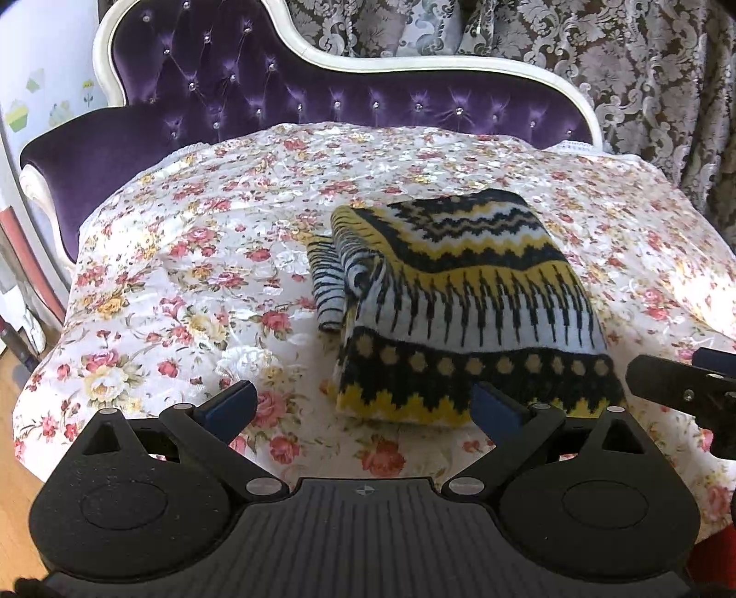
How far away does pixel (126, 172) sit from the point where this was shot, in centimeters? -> About 51.8 cm
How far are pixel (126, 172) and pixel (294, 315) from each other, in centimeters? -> About 57.0 cm
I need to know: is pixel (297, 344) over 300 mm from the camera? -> No
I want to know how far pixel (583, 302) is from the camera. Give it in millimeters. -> About 196 mm
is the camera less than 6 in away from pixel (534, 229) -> No
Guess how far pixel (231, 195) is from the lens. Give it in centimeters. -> About 39.0 cm
